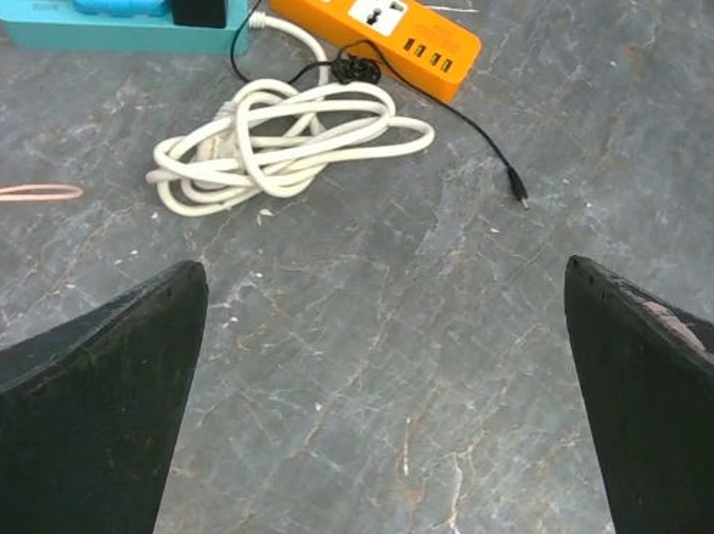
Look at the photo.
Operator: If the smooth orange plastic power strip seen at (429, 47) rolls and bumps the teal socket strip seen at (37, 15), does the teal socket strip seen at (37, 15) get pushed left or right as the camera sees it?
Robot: left
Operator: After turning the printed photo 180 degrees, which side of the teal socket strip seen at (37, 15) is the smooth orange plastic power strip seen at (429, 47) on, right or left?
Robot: left
